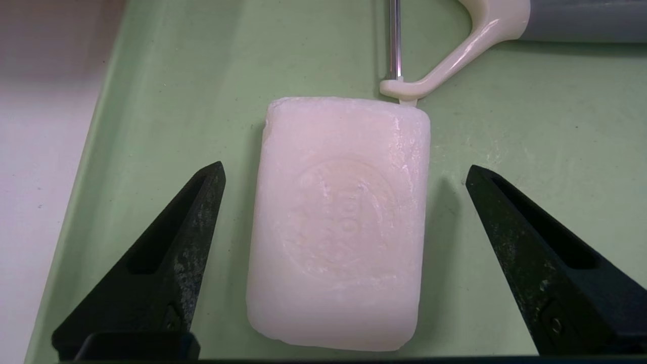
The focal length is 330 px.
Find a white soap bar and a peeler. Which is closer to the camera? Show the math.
White soap bar: at (339, 222), depth ≈ 10.9 cm
Peeler: at (455, 55), depth ≈ 13.2 cm
Compare the depths: 10.9 < 13.2
Closer to the camera: white soap bar
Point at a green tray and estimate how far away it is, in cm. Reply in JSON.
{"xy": [176, 101], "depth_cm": 14.0}
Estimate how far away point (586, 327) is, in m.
0.066
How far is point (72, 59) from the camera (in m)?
0.142
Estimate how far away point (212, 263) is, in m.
0.135
